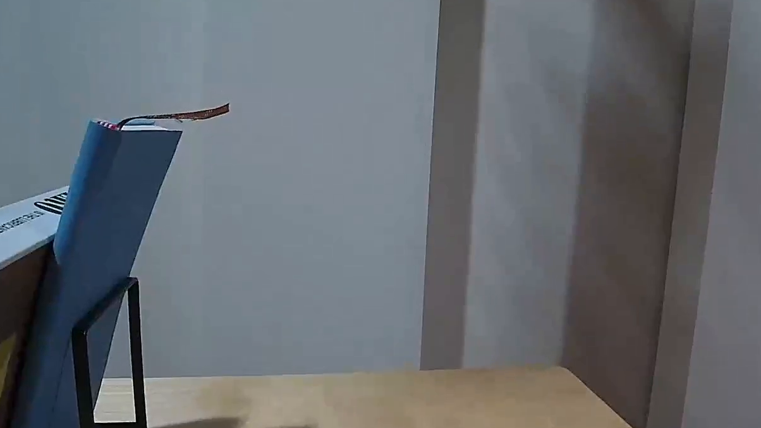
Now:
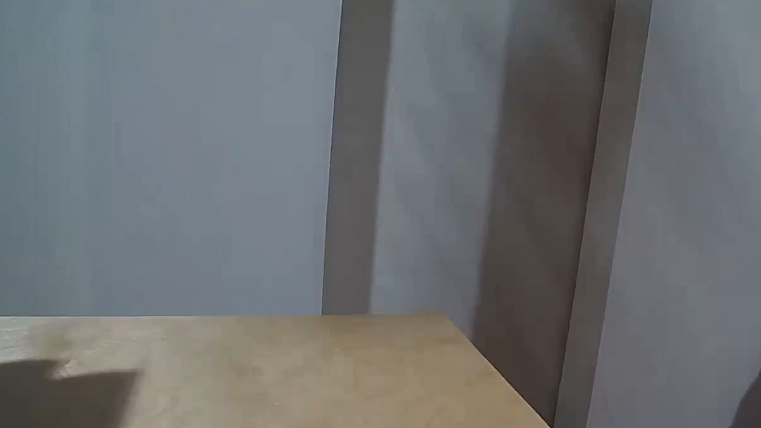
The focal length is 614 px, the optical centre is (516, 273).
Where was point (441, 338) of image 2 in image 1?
[568, 389]
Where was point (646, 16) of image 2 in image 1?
[722, 60]
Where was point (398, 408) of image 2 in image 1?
out of view
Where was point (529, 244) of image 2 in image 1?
[613, 285]
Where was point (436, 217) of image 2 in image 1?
[523, 262]
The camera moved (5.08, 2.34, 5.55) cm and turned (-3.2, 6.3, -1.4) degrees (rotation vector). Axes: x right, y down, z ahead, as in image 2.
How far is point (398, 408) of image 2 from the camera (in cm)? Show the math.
Match in image 1: out of view, so can't triangulate
Estimated depth ~ 43.8 cm
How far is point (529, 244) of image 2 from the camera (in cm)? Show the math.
Match in image 1: (613, 285)
Lens distortion: small
Without the rotation = (613, 285) rotated by (3.2, -6.3, 1.4) degrees = (545, 252)
Disparity in x = 545 - 529 = 16 px
Pixels from centre = 545 - 516 = 29 px
Depth = (focal length * move right - pixels from centre * move ahead) / disparity = (614 * 5.08 - 29 * 5.55) / 16 = (3119.12 - 160.95) / 16 = 2958.17 / 16 = 184.9 cm
